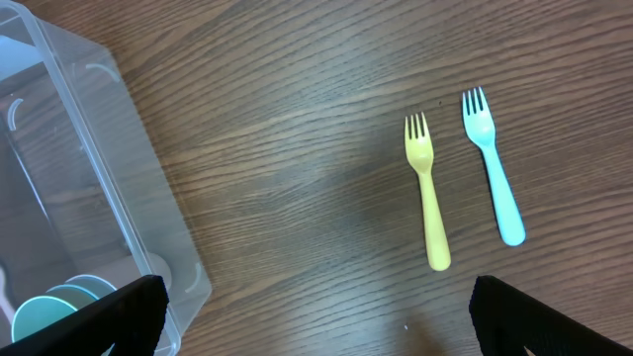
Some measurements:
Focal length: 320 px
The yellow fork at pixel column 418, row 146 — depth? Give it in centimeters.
30.9 centimetres.
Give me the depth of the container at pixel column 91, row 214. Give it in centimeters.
37.1 centimetres.
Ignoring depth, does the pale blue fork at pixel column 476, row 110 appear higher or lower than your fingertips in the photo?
Higher.
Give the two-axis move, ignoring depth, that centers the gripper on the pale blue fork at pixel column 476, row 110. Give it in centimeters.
15.1 centimetres to the right, then 0.4 centimetres up.
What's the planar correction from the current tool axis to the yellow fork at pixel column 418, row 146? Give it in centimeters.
10.0 centimetres to the right, then 3.1 centimetres down.
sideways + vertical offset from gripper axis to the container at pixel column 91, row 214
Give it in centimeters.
26.1 centimetres to the left, then 12.3 centimetres down.
